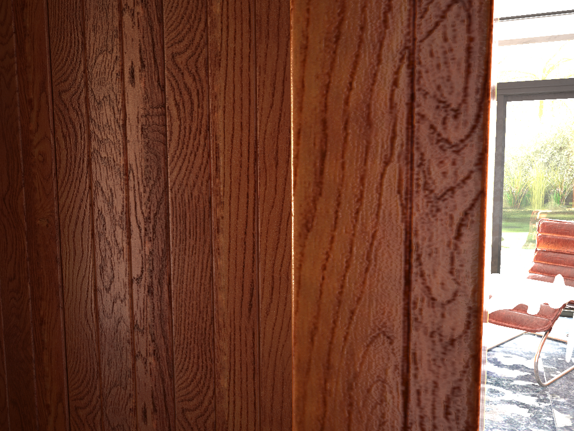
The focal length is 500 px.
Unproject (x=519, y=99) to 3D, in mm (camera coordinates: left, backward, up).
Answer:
(-2032, -4337, 1010)

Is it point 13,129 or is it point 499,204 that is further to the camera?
point 499,204

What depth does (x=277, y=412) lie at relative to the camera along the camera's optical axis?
112cm

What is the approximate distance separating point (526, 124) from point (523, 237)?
99 centimetres

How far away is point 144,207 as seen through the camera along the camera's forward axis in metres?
1.21

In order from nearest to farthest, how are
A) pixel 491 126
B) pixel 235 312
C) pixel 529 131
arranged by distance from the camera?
pixel 491 126 < pixel 235 312 < pixel 529 131

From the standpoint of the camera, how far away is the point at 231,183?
111 centimetres

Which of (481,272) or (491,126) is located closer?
(481,272)

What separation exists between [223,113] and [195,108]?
2.9 inches

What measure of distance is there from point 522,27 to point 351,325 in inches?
182

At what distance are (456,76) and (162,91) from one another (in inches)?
36.3

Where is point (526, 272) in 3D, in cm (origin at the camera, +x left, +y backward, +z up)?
(-214, -445, -51)

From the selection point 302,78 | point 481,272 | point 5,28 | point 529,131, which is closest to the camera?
point 481,272

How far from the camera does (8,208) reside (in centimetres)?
140

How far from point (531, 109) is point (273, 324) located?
4.04m

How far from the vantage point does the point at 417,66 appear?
0.37 metres

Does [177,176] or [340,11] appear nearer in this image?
[340,11]

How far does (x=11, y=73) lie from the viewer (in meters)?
1.34

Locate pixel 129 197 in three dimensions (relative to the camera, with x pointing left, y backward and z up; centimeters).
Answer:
(39, -123, 4)

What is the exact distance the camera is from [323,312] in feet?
1.36

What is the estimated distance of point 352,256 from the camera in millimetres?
399

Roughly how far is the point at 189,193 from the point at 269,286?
0.94ft

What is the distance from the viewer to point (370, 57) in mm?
378
